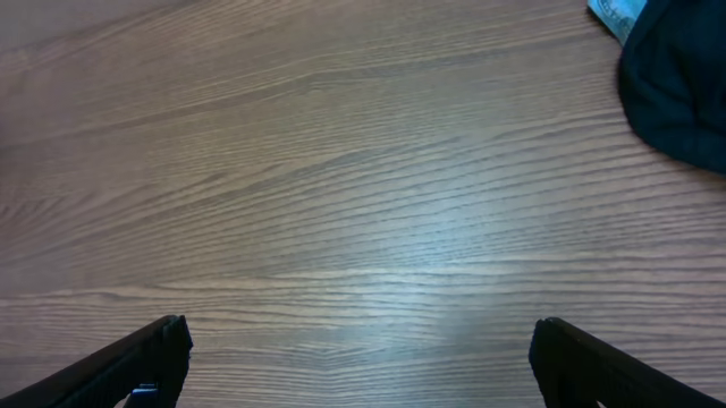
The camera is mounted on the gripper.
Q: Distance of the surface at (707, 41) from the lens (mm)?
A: Roughly 262 mm.
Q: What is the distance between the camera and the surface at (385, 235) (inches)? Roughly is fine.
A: The camera is 14 in from the surface at (385, 235).
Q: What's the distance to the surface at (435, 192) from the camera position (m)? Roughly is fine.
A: About 0.35 m.
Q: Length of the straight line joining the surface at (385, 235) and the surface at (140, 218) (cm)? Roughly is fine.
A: Roughly 30 cm in a straight line.
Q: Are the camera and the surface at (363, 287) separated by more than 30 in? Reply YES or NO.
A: NO
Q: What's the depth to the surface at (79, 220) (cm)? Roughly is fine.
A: It's about 46 cm away.
